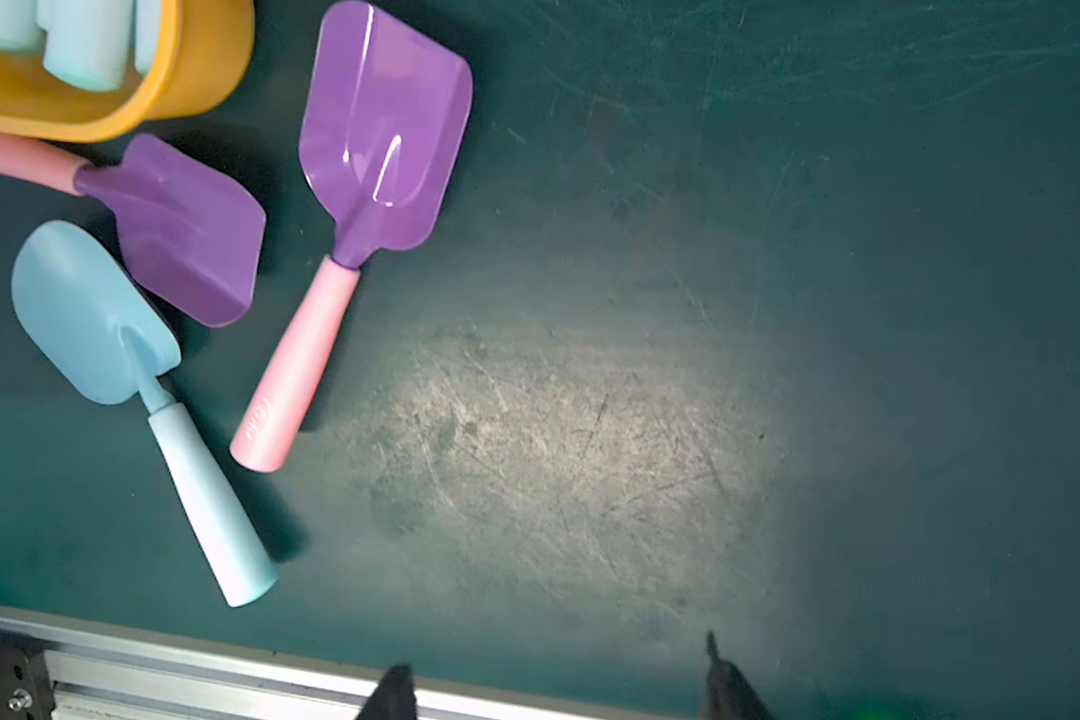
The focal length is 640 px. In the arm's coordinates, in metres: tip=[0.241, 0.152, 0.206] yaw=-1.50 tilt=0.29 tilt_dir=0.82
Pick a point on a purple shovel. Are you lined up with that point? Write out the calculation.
Purple shovel: at (391, 87)
Where the gripper would land: (640, 357)
Offset right in the image ≈ -0.105 m
Offset up in the image ≈ 0.105 m
Image right, in the arm's axes = (cos(yaw), sin(yaw)) = (cos(-1.50), sin(-1.50)) = (0.071, -0.997)
Image up, in the arm's axes = (-sin(yaw), cos(yaw)) = (0.997, 0.071)
Move = offset right * image right + offset up * image up = -0.105 * (0.071, -0.997) + 0.105 * (0.997, 0.071) = (0.097, 0.112) m
Target = tip + move = (0.241, 0.152) + (0.097, 0.112) = (0.338, 0.264) m
Length of the move = sqrt(0.097^2 + 0.112^2) = 0.148 m
Lined up (within 0.02 m)? 0.148 >= 0.02, so no
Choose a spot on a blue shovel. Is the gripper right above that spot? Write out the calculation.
Blue shovel: at (87, 317)
Where the gripper would land: (640, 357)
Offset right in the image ≈ -0.278 m
Offset up in the image ≈ 0.005 m
Image right, in the arm's axes = (cos(yaw), sin(yaw)) = (cos(-1.50), sin(-1.50)) = (0.071, -0.997)
Image up, in the arm's axes = (-sin(yaw), cos(yaw)) = (0.997, 0.071)
Move = offset right * image right + offset up * image up = -0.278 * (0.071, -0.997) + 0.005 * (0.997, 0.071) = (-0.015, 0.278) m
Target = tip + move = (0.241, 0.152) + (-0.015, 0.278) = (0.226, 0.430) m
Length of the move = sqrt((-0.015)^2 + 0.278^2) = 0.278 m
Lined up (within 0.02 m)? 0.278 >= 0.02, so no
